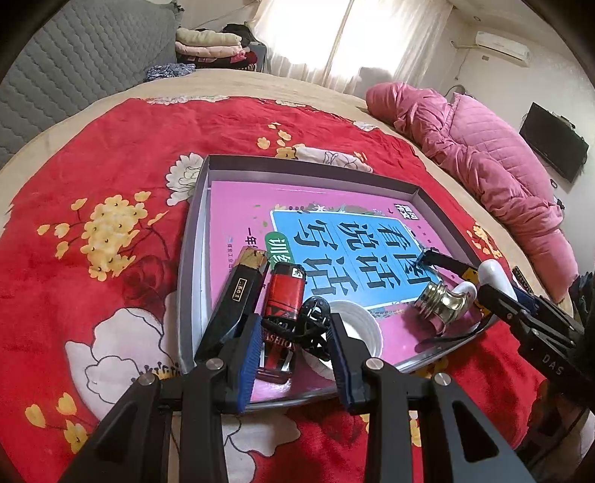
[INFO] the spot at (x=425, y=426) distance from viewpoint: 0.05 metres
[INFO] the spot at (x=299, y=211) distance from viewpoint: 0.23 metres
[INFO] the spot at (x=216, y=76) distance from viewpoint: 0.89 metres
